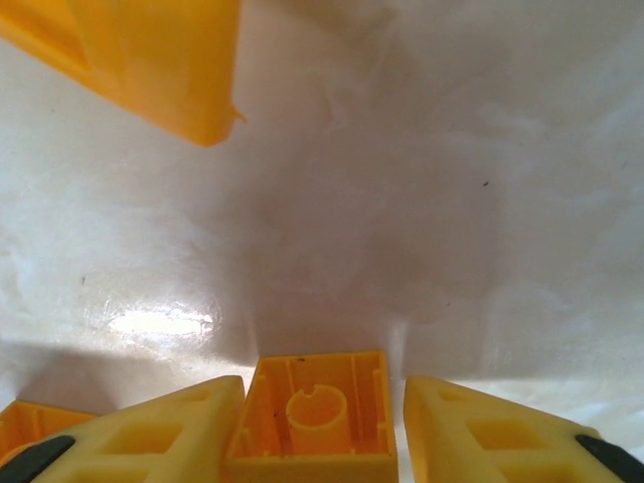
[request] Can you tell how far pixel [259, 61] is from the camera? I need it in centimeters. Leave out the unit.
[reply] 7.5
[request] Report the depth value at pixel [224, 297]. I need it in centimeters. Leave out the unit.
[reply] 9.5
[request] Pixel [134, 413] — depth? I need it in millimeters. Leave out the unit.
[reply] 71
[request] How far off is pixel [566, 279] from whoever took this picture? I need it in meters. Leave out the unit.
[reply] 0.087
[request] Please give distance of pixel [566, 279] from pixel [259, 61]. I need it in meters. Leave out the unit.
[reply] 0.080
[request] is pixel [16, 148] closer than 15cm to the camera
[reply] yes
